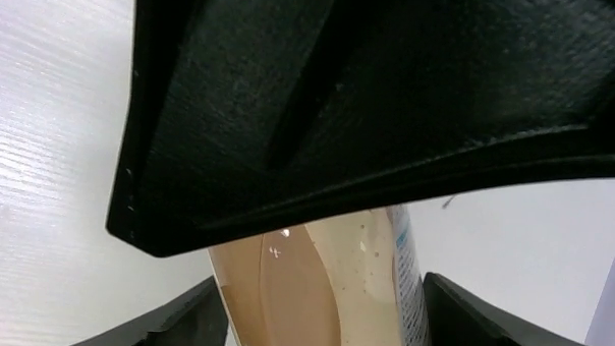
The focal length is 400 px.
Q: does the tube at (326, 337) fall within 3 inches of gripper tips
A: yes
